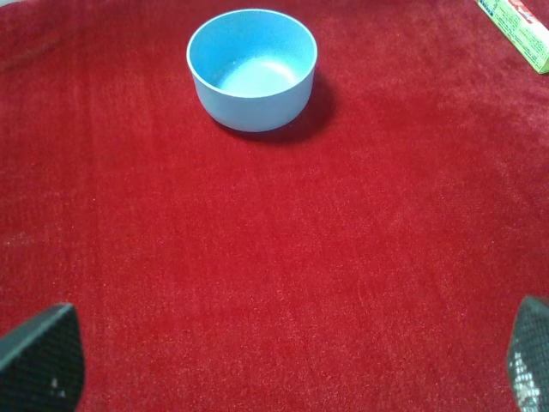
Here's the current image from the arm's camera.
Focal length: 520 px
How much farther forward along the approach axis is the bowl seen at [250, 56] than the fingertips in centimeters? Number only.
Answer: 42.6
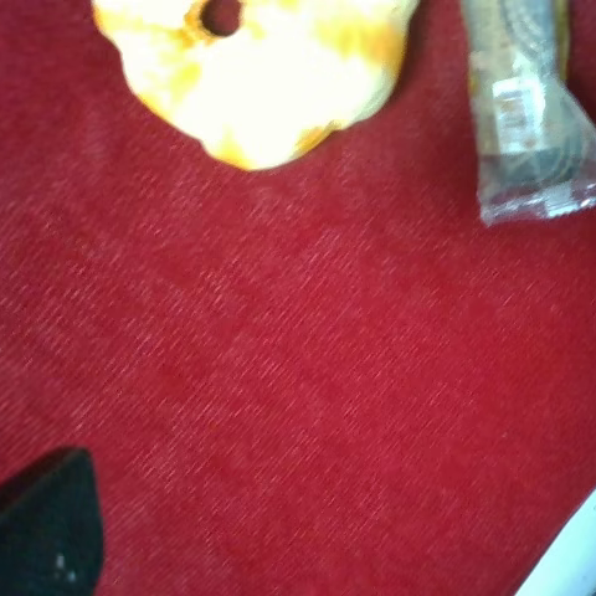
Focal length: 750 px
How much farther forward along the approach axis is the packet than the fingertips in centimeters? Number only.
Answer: 16.1
